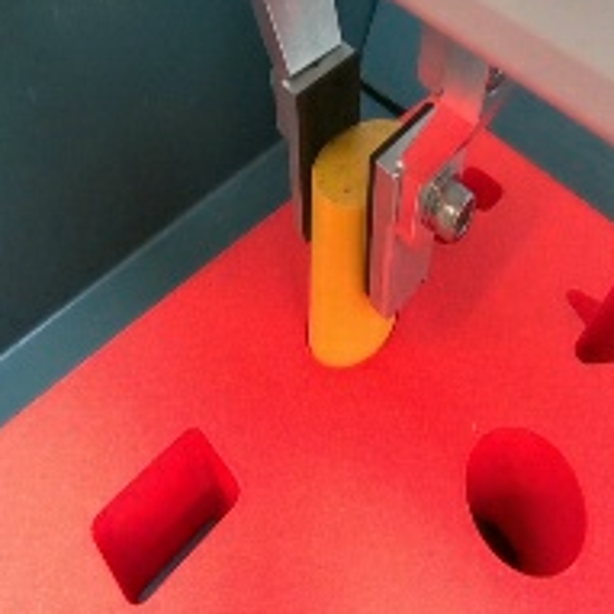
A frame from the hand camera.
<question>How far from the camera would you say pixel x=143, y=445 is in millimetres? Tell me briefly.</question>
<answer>145mm from the camera.</answer>
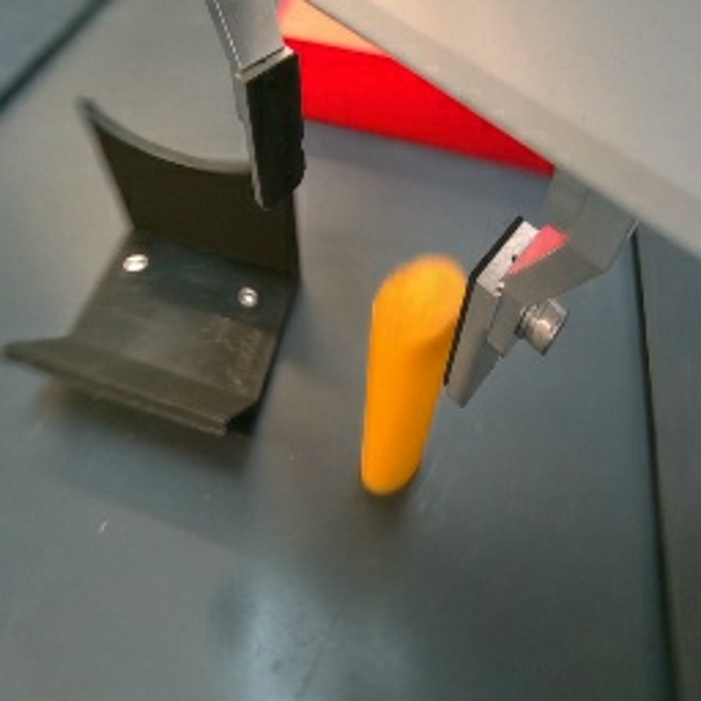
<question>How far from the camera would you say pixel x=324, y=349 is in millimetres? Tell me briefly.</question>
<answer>251mm from the camera.</answer>
